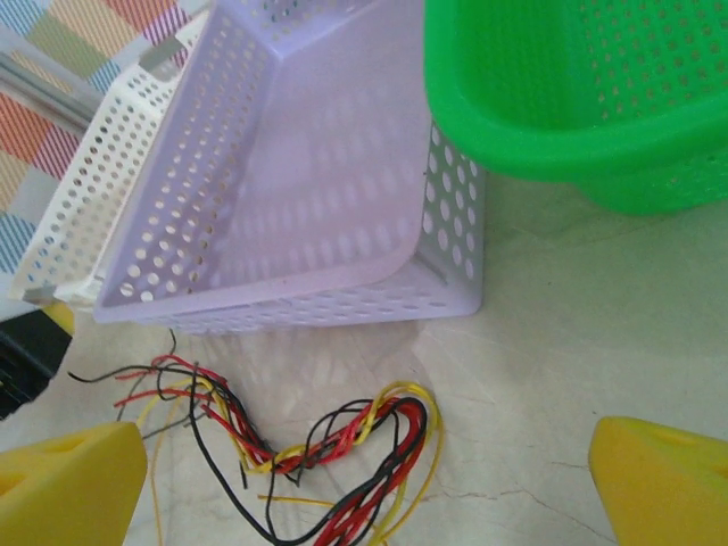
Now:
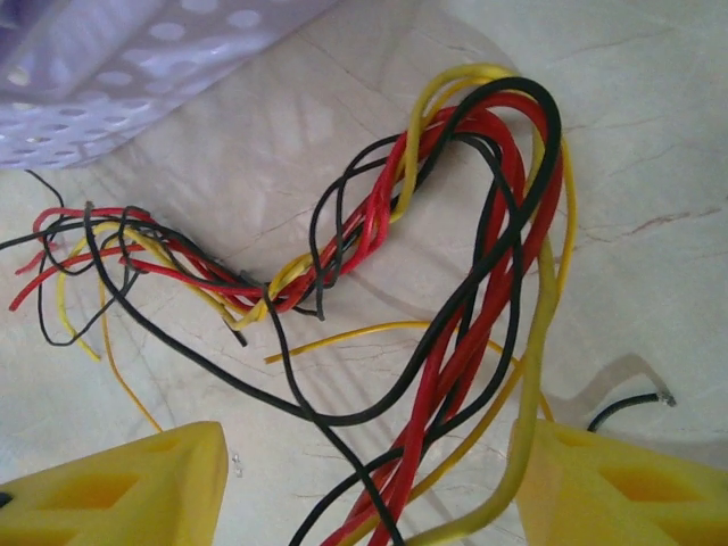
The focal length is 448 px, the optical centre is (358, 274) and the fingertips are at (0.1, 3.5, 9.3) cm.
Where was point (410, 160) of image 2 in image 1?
[370, 416]
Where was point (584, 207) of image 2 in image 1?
[445, 474]
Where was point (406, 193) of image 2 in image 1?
[364, 433]
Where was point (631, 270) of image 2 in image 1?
[456, 517]
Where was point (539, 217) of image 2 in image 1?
[404, 465]
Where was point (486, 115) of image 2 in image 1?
[410, 409]
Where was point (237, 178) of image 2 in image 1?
[285, 383]
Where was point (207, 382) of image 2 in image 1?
[208, 506]
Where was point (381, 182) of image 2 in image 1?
[355, 421]
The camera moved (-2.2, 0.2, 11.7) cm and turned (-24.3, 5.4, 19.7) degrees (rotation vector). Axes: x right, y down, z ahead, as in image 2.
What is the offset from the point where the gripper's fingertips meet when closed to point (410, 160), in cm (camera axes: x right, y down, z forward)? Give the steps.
In image 1: (370, 416)
Lens distortion: small
Corrected for the turn = (370, 416) rotated by (24.3, -5.4, -19.7) degrees = (342, 220)
Parallax in x = 342 - 410 = -68 px
Pixels from centre = 342 - 358 = -16 px
Depth = (focal length × move right - pixels from centre × move ahead) / parallax = (448 × (-2.2) - (-16) × 11.7) / (-68) = (-985.6 - (-187.2)) / (-68) = -798.4 / (-68) = 11.7 cm
Right of the camera = (x - centre x) × depth / focal length = (410 - 358) × 11.7 / 448 = 1.4 cm
Down from the camera = (y - centre y) × depth / focal length = (160 - 274) × 11.7 / 448 = -3.0 cm
From the fingertips = (right, down, depth) - fingertips = (1.4, -3.0, 11.7) - (0.1, 3.5, 9.3) = (1.3, -6.5, 2.4) cm
Between the fingers? no
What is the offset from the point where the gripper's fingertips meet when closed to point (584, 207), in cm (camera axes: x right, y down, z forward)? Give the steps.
In image 1: (445, 474)
Lens distortion: small
Corrected for the turn = (445, 474) rotated by (24.3, -5.4, -19.7) degrees = (423, 244)
Parallax in x = 423 - 584 = -161 px
Pixels from centre = 423 - 358 = 65 px
Depth = (focal length × move right - pixels from centre × move ahead) / parallax = (448 × (-2.2) - 65 × 11.7) / (-161) = (-985.6 - 760.5) / (-161) = -1746.1 / (-161) = 10.8 cm
Right of the camera = (x - centre x) × depth / focal length = (584 - 358) × 10.8 / 448 = 5.4 cm
Down from the camera = (y - centre y) × depth / focal length = (207 - 274) × 10.8 / 448 = -1.6 cm
From the fingertips = (right, down, depth) - fingertips = (5.4, -1.6, 10.8) - (0.1, 3.5, 9.3) = (5.3, -5.1, 1.5) cm
Between the fingers? no
